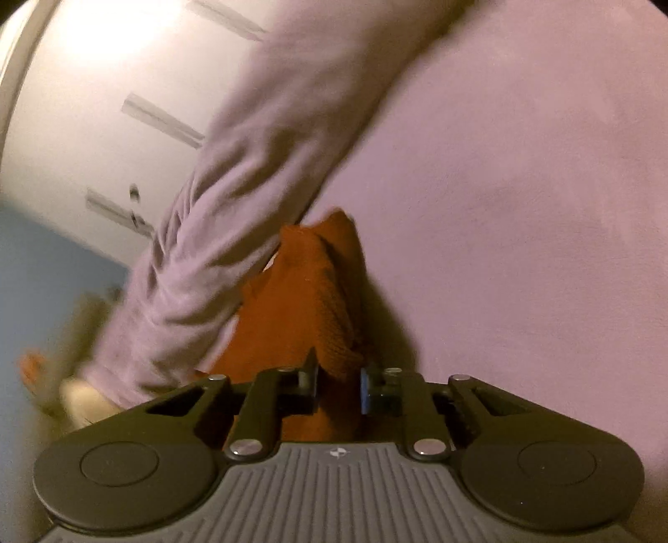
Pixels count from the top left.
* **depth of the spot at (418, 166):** 21.5 cm
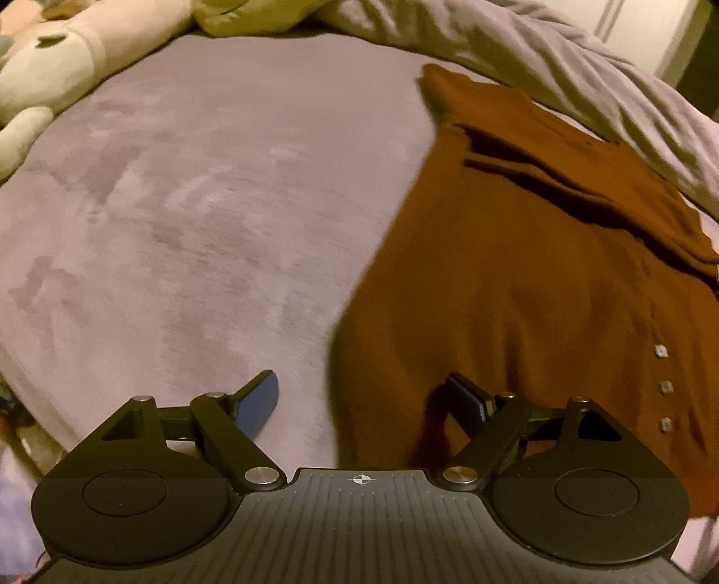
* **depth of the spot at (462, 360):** 16.6 cm
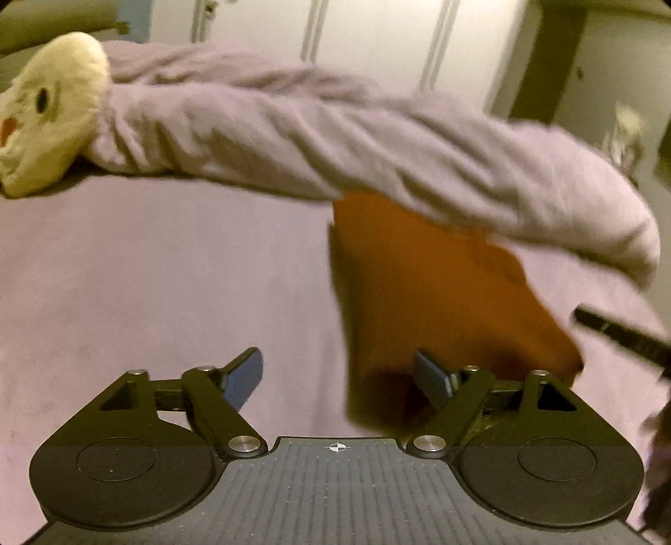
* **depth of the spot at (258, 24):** 151.2 cm
